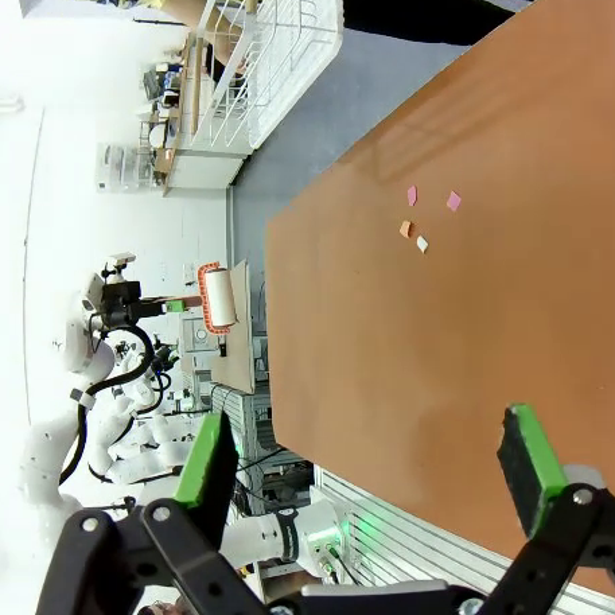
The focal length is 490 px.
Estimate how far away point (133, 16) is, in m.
2.964
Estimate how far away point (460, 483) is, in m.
0.558
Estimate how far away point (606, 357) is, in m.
0.387
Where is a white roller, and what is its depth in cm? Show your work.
Location: (221, 299)
Edge pixels: (216, 270), (224, 326)
Span in pixels = sqrt((224 - 216)^2 + (326 - 270)^2) = 57 px
Actual span: about 10.4 cm
Depth = focal length * actual span / span in pixels = 490 * 10.4 / 57 = 89.4 cm
